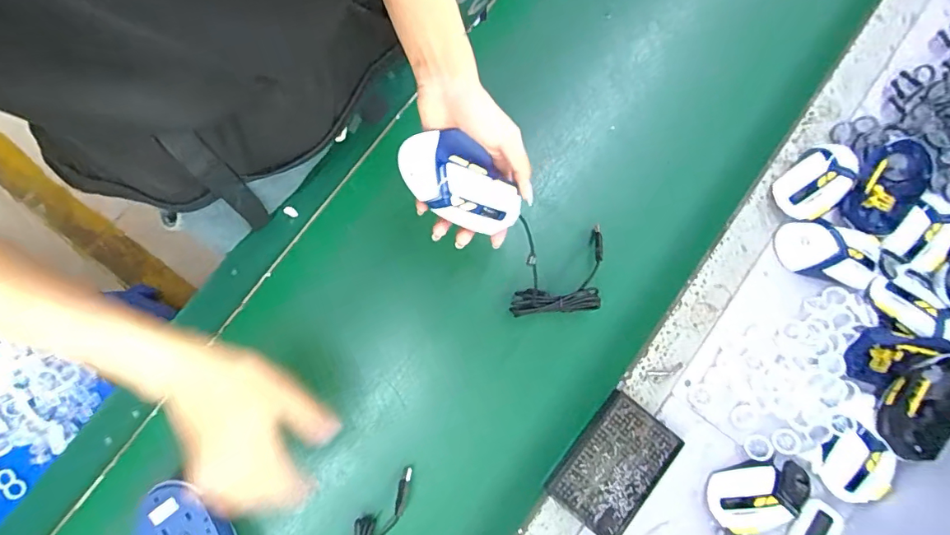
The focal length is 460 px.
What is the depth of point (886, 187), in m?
0.552
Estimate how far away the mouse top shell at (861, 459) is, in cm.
50.9
